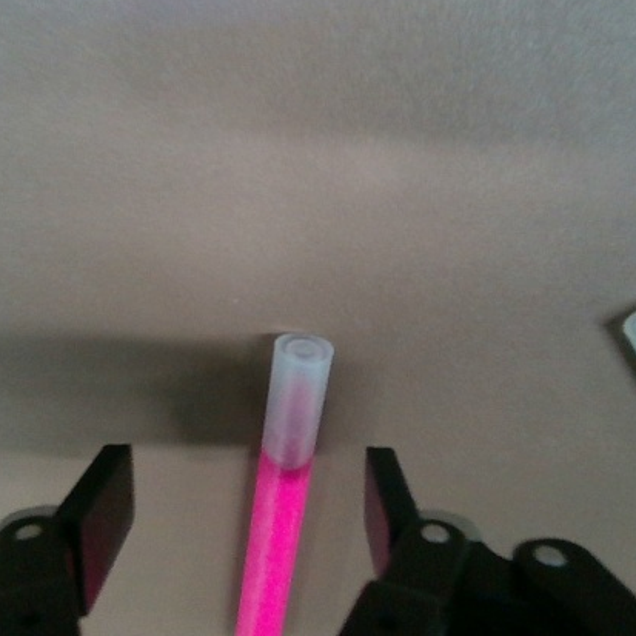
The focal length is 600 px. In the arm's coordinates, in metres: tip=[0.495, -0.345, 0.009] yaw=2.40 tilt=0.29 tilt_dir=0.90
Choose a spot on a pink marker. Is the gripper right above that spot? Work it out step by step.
Pink marker: at (277, 545)
Where the gripper would land: (248, 469)
Gap right in the image ≈ 0.008 m
Gap up in the image ≈ -0.025 m
Image right, in the arm's axes = (cos(yaw), sin(yaw)) = (cos(2.40), sin(2.40)) = (-0.737, 0.675)
Image up, in the arm's axes = (-sin(yaw), cos(yaw)) = (-0.675, -0.737)
Move = gap right × image right + gap up × image up = 0.008 × (-0.737, 0.675) + (-0.025) × (-0.675, -0.737) = (0.011, 0.024) m
Goal = tip + move = (0.495, -0.345) + (0.011, 0.024) = (0.506, -0.321) m
Length of the move = √(0.011² + 0.024²) = 0.026 m
Lined up (within 0.02 m)? 0.026 ≥ 0.02, so no
